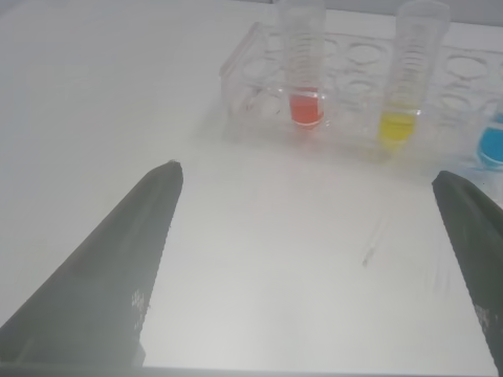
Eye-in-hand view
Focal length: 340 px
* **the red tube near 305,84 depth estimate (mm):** 272
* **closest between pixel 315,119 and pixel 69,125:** pixel 315,119
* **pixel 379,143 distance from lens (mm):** 273
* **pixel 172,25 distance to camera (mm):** 481
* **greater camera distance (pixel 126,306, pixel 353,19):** pixel 353,19
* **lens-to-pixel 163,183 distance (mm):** 108
